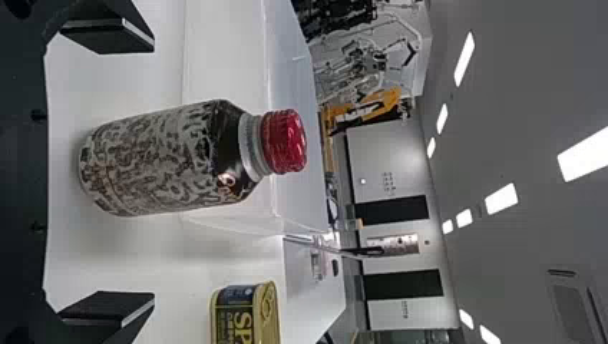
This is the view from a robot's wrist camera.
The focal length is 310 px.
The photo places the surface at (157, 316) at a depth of 23 cm.
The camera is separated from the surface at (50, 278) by 16 cm.
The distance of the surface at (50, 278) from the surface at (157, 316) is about 9 cm.
